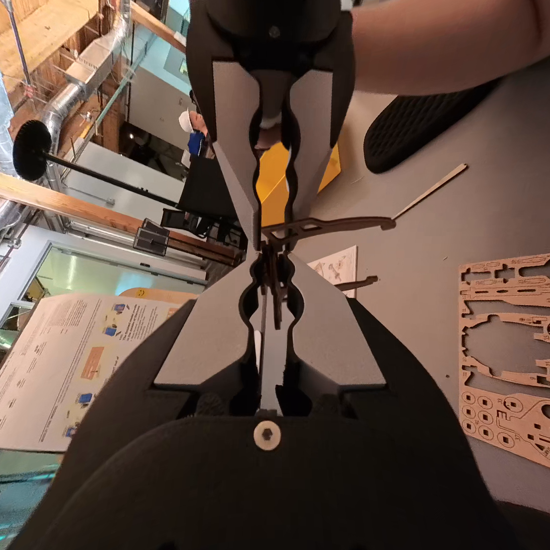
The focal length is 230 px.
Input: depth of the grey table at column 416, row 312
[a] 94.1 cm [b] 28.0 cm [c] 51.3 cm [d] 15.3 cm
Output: [b]
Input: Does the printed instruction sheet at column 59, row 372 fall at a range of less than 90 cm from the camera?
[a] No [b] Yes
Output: [b]
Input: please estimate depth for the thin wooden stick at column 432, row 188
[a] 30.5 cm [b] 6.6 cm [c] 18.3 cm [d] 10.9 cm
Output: [a]
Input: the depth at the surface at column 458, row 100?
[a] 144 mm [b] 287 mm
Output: [b]
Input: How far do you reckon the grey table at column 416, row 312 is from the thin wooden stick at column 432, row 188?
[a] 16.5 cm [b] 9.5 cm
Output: [a]
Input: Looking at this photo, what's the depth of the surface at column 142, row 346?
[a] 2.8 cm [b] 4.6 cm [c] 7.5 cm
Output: [c]
